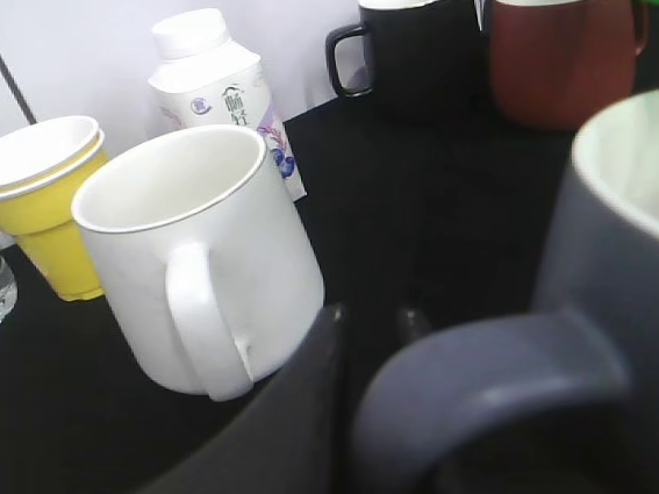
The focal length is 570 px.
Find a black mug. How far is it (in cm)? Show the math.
Pixel: (422, 34)
Edges: (327, 62), (479, 36)
Size in the image = √((479 − 327)² + (62 − 36)²) = 154 px
Real size ≈ 11.0 cm
Distance = focal length × real size ÷ size in the image = 570 × 11.0 ÷ 154 = 40.7 cm
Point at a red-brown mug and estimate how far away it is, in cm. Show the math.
Pixel: (561, 41)
Edges: (489, 53), (646, 43)
Size in the image = √((646 − 489)² + (53 − 43)²) = 157 px
Real size ≈ 9.8 cm
Distance = focal length × real size ÷ size in the image = 570 × 9.8 ÷ 157 = 35.6 cm
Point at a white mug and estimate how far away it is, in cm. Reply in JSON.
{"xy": [197, 251], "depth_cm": 20.1}
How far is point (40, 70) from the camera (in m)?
0.365
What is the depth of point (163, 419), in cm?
23.5
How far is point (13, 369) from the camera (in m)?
0.282
